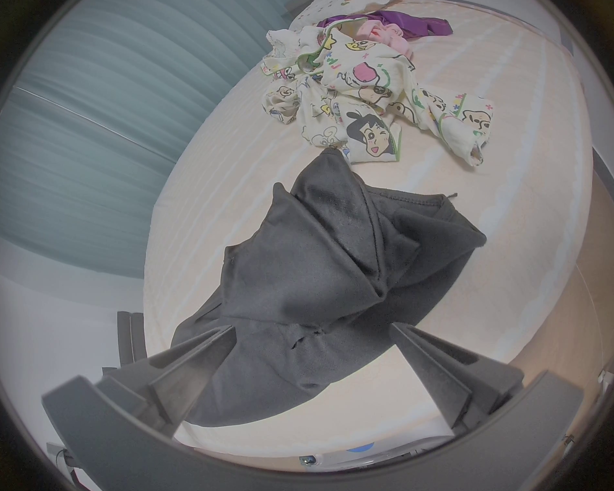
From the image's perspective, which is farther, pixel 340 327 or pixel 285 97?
pixel 285 97

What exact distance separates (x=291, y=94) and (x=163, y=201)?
93.1 centimetres

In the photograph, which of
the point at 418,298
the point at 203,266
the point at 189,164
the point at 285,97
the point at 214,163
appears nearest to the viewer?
the point at 418,298

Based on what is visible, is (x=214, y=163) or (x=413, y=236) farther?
(x=214, y=163)

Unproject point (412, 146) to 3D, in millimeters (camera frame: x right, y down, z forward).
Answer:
(110, -103, 141)

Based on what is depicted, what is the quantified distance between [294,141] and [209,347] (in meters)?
0.271

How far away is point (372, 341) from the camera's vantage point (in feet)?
0.364

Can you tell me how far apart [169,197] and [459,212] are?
95.6 cm

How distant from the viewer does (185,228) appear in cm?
38.3

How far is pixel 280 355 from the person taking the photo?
0.145 metres

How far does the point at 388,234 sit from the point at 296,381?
0.498 ft

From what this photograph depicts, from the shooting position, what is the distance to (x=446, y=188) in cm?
11.7

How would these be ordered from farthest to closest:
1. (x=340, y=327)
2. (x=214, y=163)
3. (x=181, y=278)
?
(x=214, y=163)
(x=181, y=278)
(x=340, y=327)

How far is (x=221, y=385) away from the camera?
0.579 ft

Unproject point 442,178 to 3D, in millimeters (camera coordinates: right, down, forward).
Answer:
(122, -60, 120)

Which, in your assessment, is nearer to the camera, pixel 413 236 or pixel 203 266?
pixel 413 236

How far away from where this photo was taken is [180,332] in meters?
0.264

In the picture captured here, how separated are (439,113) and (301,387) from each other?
0.279 metres

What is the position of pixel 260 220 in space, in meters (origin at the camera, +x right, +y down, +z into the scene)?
(-0.064, -0.034, 0.225)

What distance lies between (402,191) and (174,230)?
58.6cm

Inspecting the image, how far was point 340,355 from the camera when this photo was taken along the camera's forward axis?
0.392 feet

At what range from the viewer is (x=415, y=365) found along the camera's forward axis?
0.059m

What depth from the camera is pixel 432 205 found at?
0.114 m
